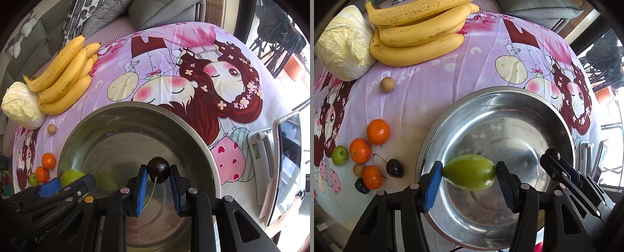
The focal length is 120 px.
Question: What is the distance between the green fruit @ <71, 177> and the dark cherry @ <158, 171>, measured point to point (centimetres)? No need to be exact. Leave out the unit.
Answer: 11

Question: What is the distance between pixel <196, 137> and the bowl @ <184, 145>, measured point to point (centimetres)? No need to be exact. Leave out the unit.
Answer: 2

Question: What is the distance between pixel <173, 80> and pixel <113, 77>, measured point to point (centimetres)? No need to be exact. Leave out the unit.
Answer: 12

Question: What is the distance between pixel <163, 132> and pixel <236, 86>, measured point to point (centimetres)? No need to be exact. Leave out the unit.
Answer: 14

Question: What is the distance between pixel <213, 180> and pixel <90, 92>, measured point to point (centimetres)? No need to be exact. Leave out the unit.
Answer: 26

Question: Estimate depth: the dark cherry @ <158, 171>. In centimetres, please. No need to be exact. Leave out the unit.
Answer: 11

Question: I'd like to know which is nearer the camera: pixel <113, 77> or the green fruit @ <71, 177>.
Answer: green fruit @ <71, 177>

